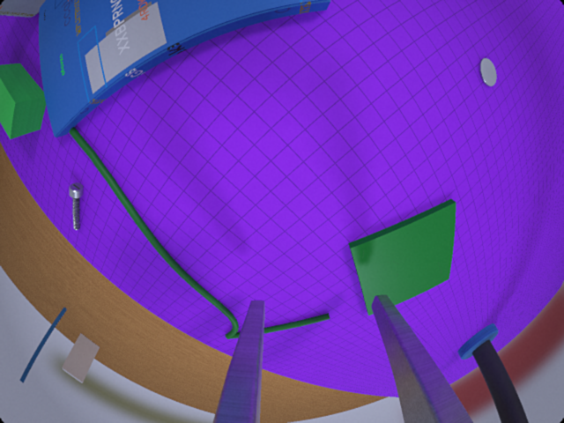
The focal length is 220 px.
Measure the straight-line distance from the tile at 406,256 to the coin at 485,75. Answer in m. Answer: ~0.132 metres
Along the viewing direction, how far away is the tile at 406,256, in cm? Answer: Estimated at 12.5 centimetres.
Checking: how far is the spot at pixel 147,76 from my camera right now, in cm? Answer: Roughly 8.0 centimetres.
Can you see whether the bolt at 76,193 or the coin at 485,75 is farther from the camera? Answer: The bolt is further.
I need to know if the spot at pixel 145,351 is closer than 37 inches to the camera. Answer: no
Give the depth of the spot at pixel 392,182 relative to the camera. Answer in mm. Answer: Looks like 108 millimetres.
